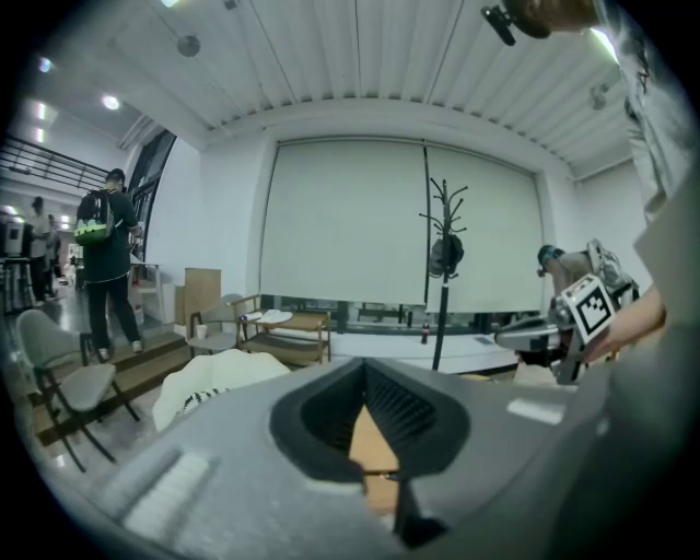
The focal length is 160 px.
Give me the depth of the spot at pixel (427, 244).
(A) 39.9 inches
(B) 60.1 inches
(B)
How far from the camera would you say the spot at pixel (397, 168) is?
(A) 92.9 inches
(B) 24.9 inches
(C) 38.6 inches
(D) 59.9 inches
(D)
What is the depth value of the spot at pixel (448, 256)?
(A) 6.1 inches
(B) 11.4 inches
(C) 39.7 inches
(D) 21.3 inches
(C)
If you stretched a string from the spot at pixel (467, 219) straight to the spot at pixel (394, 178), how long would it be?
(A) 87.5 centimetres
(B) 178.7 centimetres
(A)
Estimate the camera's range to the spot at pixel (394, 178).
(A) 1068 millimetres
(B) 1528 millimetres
(B)
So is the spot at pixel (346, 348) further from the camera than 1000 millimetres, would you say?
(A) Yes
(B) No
(A)
